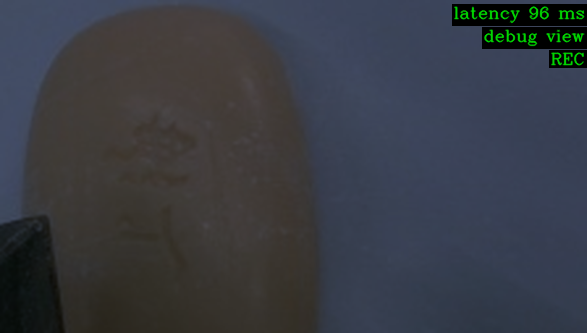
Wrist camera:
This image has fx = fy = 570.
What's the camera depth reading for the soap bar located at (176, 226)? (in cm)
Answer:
10.0cm
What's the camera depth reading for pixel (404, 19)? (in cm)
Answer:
13.4cm
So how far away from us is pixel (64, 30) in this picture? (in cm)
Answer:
14.0cm
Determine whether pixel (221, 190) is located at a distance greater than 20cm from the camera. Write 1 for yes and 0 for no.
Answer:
0
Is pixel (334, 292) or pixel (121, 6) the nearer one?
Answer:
Pixel (334, 292)
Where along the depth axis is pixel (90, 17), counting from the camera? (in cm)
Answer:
14.0cm
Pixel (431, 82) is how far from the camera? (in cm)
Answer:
13.0cm
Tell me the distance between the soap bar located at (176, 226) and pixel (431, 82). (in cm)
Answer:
6.7cm
